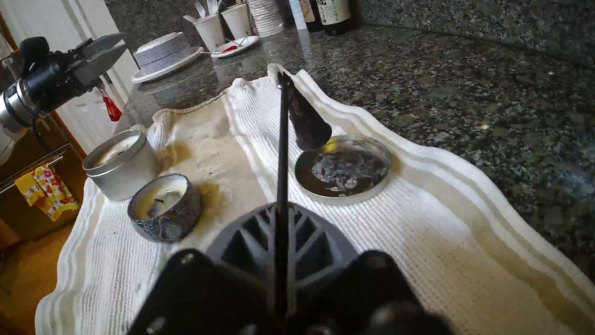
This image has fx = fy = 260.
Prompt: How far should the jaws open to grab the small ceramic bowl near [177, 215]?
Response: Around 5.8 centimeters across.

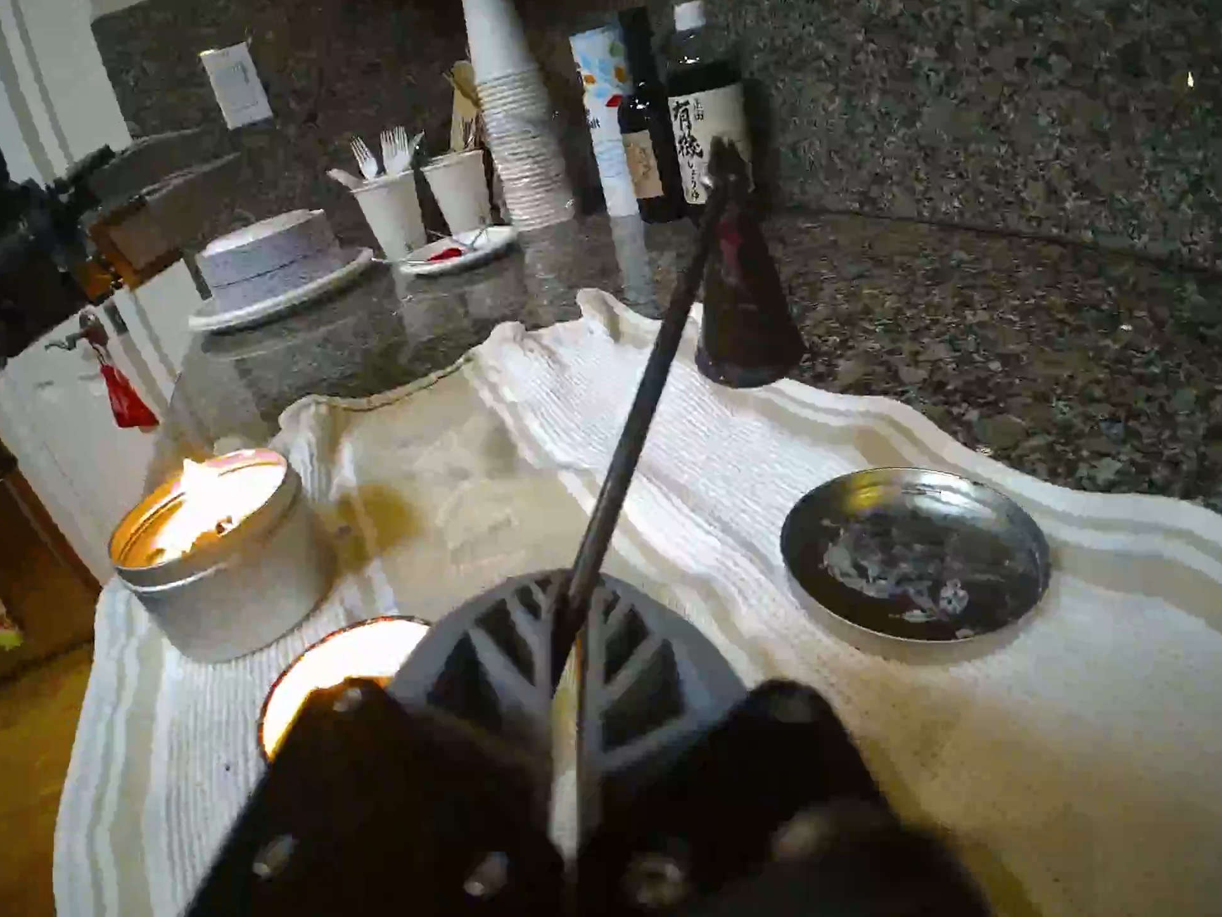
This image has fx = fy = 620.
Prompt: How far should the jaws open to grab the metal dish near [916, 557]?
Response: Around 8.1 centimeters across.

